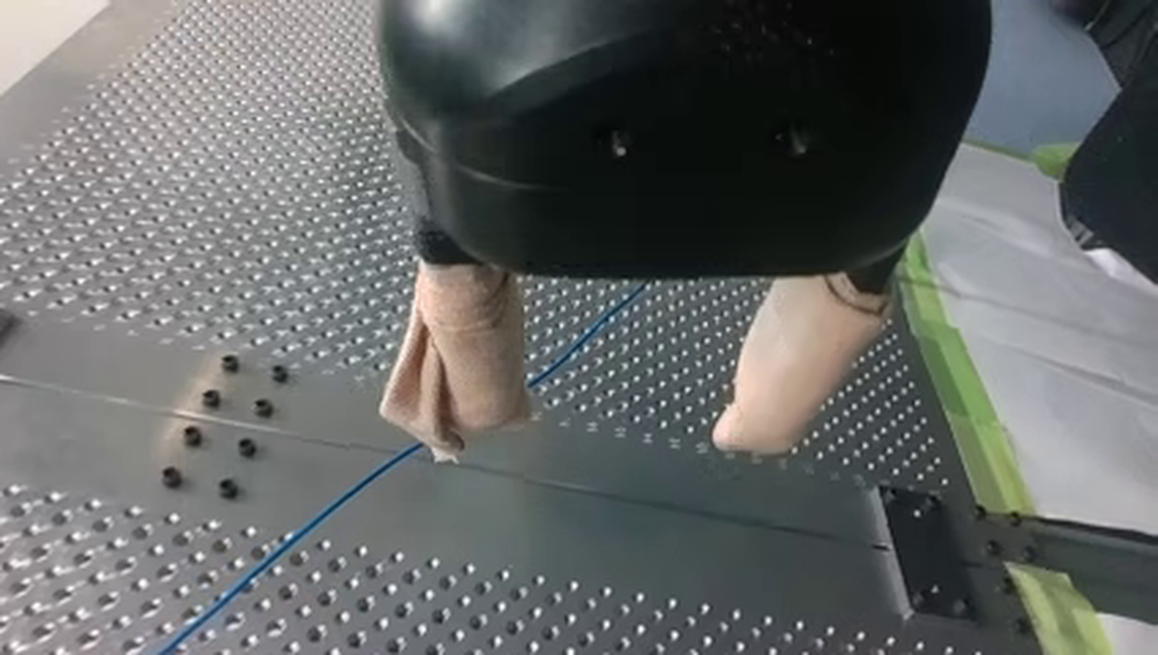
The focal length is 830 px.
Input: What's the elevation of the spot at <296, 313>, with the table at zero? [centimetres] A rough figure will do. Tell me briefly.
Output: It's 0 centimeters up.
